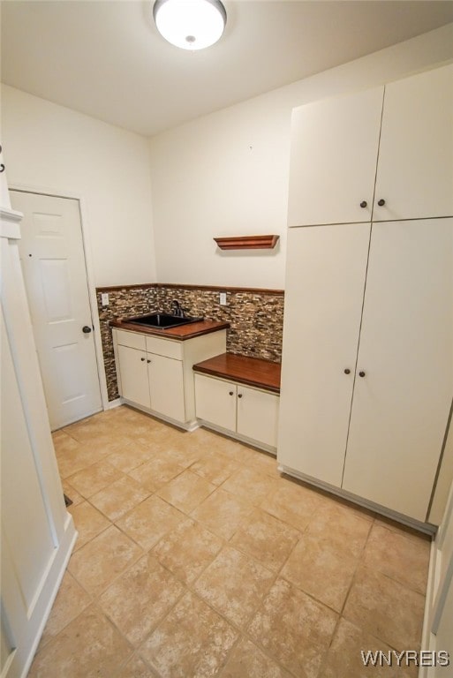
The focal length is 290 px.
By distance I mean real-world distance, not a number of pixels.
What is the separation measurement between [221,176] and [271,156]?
516mm

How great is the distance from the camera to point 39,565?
4.09 feet

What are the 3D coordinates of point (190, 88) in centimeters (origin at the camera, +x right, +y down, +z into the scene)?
(-28, -191, 221)

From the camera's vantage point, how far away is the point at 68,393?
9.00ft

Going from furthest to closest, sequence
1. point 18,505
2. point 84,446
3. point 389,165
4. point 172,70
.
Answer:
point 84,446
point 172,70
point 389,165
point 18,505

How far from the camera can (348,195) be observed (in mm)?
1500

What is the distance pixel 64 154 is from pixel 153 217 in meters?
0.98

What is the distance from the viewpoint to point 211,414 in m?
2.55

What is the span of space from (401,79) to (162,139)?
2.33 metres

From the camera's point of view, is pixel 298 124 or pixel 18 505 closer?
pixel 18 505

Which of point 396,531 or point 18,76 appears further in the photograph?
point 18,76

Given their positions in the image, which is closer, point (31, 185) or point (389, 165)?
point (389, 165)

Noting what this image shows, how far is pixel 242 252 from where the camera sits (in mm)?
2635

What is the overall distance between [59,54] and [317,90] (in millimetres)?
1707

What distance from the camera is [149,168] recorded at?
312cm

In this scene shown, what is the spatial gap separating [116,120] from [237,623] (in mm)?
3666

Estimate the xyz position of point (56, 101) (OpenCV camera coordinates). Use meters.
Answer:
(-1.35, -1.90, 2.32)

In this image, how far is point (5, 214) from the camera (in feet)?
3.67

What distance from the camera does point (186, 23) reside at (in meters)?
1.50

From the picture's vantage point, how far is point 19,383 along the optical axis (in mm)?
1198

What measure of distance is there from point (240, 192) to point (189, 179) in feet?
2.09

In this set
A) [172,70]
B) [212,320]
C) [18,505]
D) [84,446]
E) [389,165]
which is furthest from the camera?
[212,320]

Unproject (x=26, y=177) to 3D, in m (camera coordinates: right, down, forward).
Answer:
(-1.57, -1.27, 2.28)
